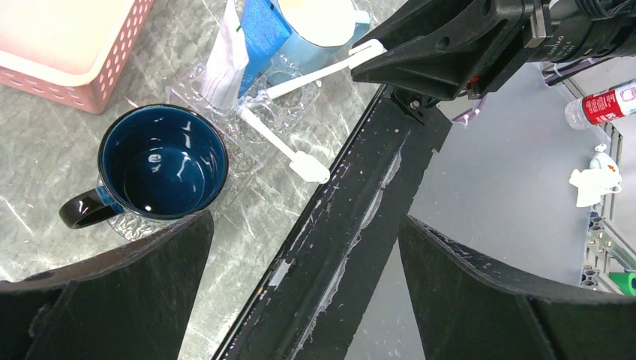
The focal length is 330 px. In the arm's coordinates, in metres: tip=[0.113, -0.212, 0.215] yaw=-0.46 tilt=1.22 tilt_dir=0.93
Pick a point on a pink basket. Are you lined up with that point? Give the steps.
Pink basket: pixel (67, 37)
Spot straight below the gripper: (222, 251)
Error right in the image ≈ -0.166 m
Error up in the image ≈ 0.190 m
Image right, in the arm's axes = (cos(yaw), sin(yaw)) = (cos(-0.46), sin(-0.46)) = (0.896, -0.444)
Image up, in the arm's axes = (-sin(yaw), cos(yaw)) = (0.444, 0.896)
Move = error right × image right + error up × image up = -0.166 × (0.896, -0.444) + 0.190 × (0.444, 0.896) = (-0.064, 0.244) m
New position = tip + move = (0.113, -0.212) + (-0.064, 0.244) = (0.049, 0.032) m
Distance to move = √((-0.064)² + 0.244²) = 0.252 m
Lined up (within 0.02 m)? 0.252 ≥ 0.02, so no
